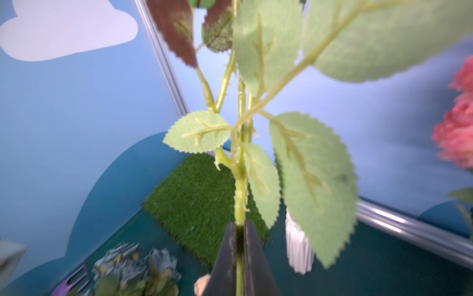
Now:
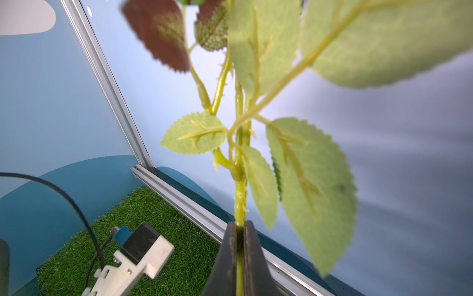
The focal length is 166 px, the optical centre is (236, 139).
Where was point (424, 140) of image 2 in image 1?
[386, 106]
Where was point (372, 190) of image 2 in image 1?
[363, 133]
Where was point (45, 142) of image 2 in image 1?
[137, 121]
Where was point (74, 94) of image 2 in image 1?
[150, 84]
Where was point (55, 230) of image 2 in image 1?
[147, 181]
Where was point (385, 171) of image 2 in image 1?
[370, 122]
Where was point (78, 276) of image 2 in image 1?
[172, 206]
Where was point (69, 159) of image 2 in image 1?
[150, 132]
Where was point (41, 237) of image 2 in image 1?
[140, 184]
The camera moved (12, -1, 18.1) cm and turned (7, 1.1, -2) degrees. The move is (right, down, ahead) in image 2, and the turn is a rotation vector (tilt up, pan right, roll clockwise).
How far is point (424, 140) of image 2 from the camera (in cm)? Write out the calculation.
In image 1: (386, 106)
Lens distortion: small
Corrected for the turn = (386, 106) rotated by (-7, -1.1, 2) degrees = (379, 132)
Parallax in x = 379 - 424 = -45 px
Pixels from centre = 379 - 236 = 143 px
Depth = (focal length * move right - pixels from centre * move ahead) / parallax = (166 * 12 - 143 * 18.1) / (-45) = (1992 - 2588.3) / (-45) = -596.3 / (-45) = 13.3 cm
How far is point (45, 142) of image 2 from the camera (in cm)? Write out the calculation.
In image 1: (137, 121)
Lens distortion: small
Corrected for the turn = (137, 121) rotated by (-7, -1.1, 2) degrees = (134, 138)
Parallax in x = 134 - 45 = 89 px
Pixels from centre = 134 - 236 = -102 px
Depth = (focal length * move right - pixels from centre * move ahead) / parallax = (166 * 12 - (-102) * 18.1) / 89 = (1992 - (-1846.2)) / 89 = 3838.2 / 89 = 43.1 cm
